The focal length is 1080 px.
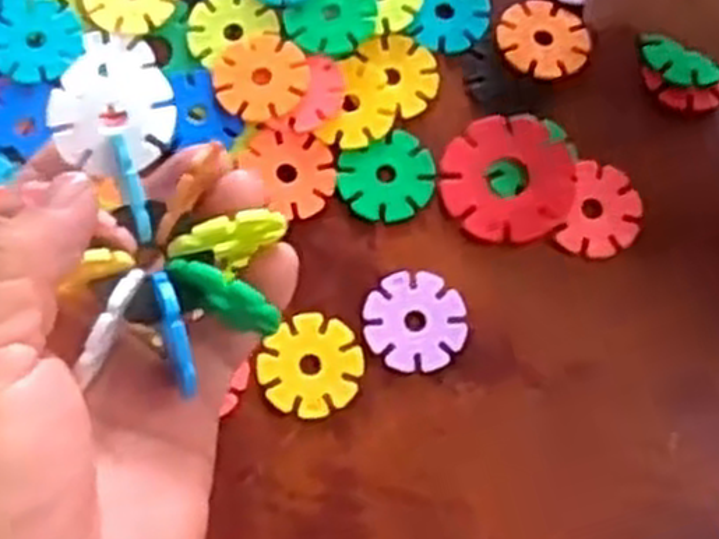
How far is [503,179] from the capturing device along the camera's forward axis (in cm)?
35.6

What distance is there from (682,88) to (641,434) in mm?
118

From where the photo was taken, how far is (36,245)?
0.239 meters

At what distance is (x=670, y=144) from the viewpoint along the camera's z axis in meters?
0.365

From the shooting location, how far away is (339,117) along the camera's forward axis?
0.359m

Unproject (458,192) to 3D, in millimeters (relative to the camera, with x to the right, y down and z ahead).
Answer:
(32, -26, 356)

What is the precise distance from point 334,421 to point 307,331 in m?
0.029

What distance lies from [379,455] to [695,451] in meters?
0.097

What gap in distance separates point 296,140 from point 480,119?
0.204 feet

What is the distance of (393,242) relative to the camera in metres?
0.353

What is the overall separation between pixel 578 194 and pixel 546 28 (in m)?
0.062

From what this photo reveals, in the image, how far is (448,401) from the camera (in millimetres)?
338

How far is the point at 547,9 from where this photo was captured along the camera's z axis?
375mm

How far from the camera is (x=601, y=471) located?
0.334 meters

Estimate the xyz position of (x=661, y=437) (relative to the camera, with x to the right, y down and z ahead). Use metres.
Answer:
(0.092, 0.051, 0.338)

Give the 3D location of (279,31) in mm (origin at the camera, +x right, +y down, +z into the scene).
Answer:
(-27, -81, 365)

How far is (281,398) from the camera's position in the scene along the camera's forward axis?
0.336 meters

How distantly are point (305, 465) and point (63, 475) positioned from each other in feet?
0.370
